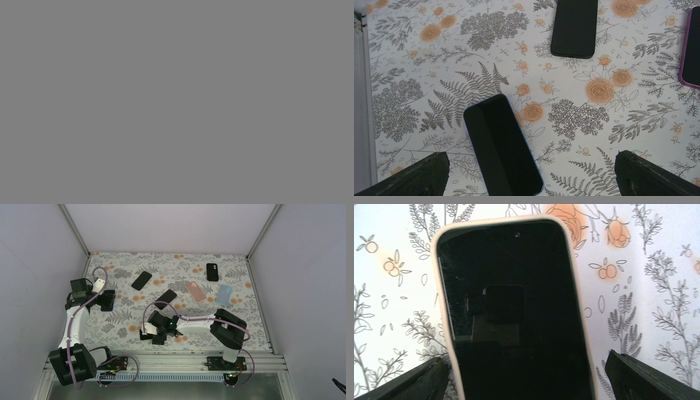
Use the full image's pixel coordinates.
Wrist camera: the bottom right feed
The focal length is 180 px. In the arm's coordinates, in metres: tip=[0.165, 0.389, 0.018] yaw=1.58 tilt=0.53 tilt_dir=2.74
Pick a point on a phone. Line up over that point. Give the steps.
Phone: pixel (517, 314)
Going straight down, the gripper lands at: (528, 362)
Offset right in the image ≈ -0.006 m
Offset up in the image ≈ 0.028 m
Image right, in the arm's axes = (cos(yaw), sin(yaw)) = (cos(1.58), sin(1.58)) = (-0.009, 1.000)
Image up, in the arm's axes = (-sin(yaw), cos(yaw)) = (-1.000, -0.009)
Move = offset right * image right + offset up * image up = -0.006 * (-0.009, 1.000) + 0.028 * (-1.000, -0.009) = (-0.028, -0.006) m
Goal = tip + move = (0.165, 0.389) + (-0.028, -0.006) = (0.137, 0.383) m
Distance to move = sqrt((-0.028)^2 + (-0.006)^2) = 0.029 m
Lined up before moving (within 0.02 m)? 0.029 >= 0.02, so no
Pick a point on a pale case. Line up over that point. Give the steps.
Pale case: pixel (445, 306)
Going straight down, the gripper lands at: (528, 362)
Offset right in the image ≈ -0.047 m
Offset up in the image ≈ 0.033 m
Image right, in the arm's axes = (cos(yaw), sin(yaw)) = (cos(1.58), sin(1.58)) = (-0.009, 1.000)
Image up, in the arm's axes = (-sin(yaw), cos(yaw)) = (-1.000, -0.009)
Move = offset right * image right + offset up * image up = -0.047 * (-0.009, 1.000) + 0.033 * (-1.000, -0.009) = (-0.033, -0.047) m
Goal = tip + move = (0.165, 0.389) + (-0.033, -0.047) = (0.132, 0.342) m
Distance to move = sqrt((-0.033)^2 + (-0.047)^2) = 0.057 m
Lined up before moving (within 0.02 m)? 0.057 >= 0.02, so no
